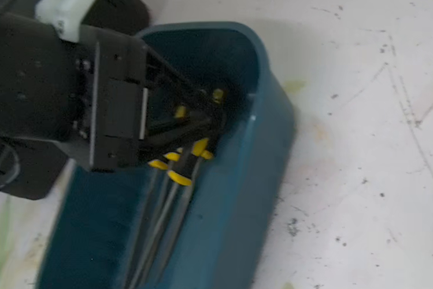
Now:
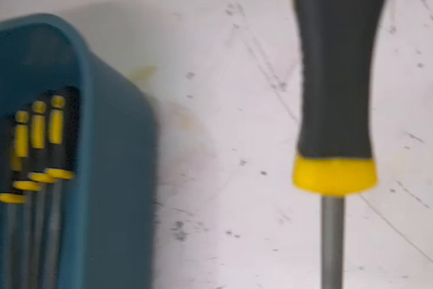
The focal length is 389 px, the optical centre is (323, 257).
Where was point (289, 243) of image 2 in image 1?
[393, 263]
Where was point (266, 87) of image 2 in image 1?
[401, 121]
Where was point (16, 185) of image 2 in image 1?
[166, 154]
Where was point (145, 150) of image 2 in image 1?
[283, 151]
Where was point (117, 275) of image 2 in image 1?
[238, 250]
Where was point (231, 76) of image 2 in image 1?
[372, 104]
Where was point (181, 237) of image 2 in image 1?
[293, 232]
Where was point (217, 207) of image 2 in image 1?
[332, 214]
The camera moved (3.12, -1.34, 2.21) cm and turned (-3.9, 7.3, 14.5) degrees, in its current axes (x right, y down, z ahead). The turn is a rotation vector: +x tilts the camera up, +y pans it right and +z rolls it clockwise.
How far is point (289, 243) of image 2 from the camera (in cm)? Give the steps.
In image 1: (393, 263)
Lens distortion: small
With the camera's turn undone = (393, 263) rotated by (3.9, -7.3, -14.5) degrees = (339, 226)
Disparity in x = 339 - 289 = 50 px
Pixels from centre = 339 - 323 = 16 px
Depth = (focal length * move right - pixels from centre * move ahead) / disparity = (389 * 3.12 - 16 * 2.21) / 50 = (1213.68 - 35.36) / 50 = 1178.32 / 50 = 23.6 cm
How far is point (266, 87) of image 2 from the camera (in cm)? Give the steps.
In image 1: (401, 121)
Lens distortion: small, but non-square pixels can throw off triangulation
Estimated depth: about 25.0 cm
